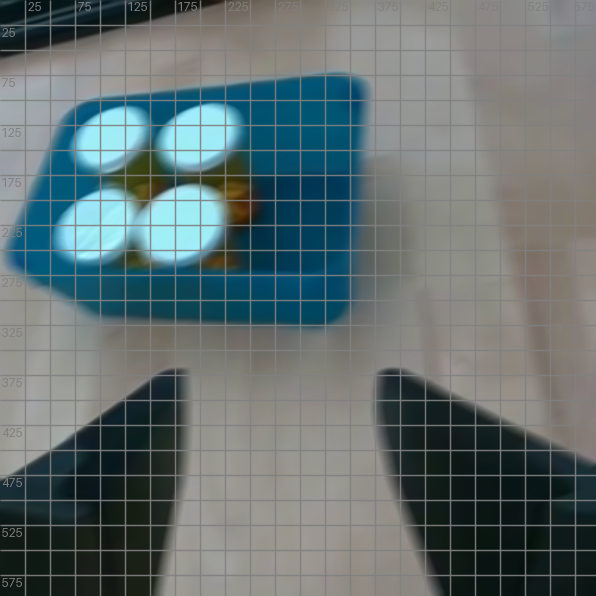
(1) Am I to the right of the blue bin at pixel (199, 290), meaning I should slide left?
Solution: Yes.
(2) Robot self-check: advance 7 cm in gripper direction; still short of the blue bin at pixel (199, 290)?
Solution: Yes.
